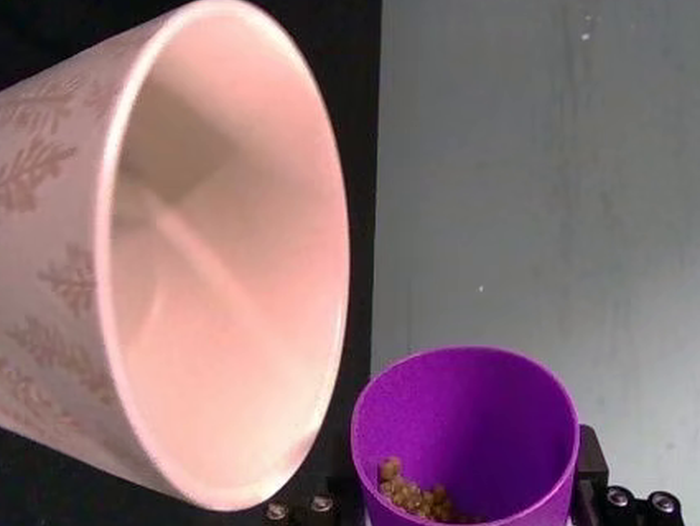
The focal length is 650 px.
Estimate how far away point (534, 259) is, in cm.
77.1
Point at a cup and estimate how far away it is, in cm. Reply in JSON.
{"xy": [93, 188], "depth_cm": 11.8}
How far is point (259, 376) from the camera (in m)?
0.216
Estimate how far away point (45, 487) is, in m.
0.196
